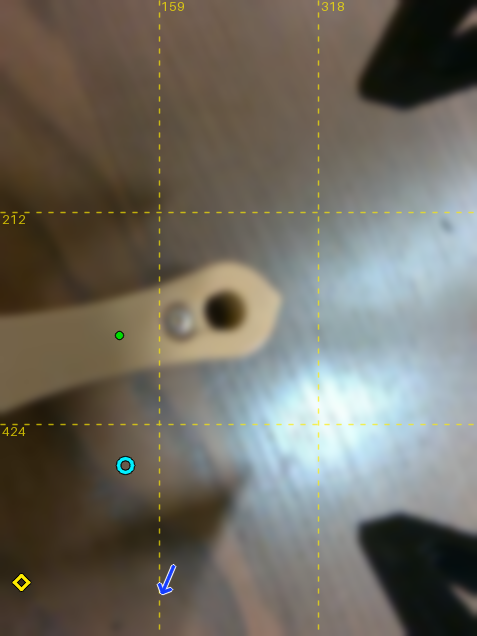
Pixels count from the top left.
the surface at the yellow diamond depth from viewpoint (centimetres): 9.8
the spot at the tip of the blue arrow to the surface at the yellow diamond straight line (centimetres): 3.4
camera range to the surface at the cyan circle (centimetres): 11.1
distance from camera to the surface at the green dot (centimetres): 10.1
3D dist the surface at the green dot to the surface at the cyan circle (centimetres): 3.5
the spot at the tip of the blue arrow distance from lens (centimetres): 11.0
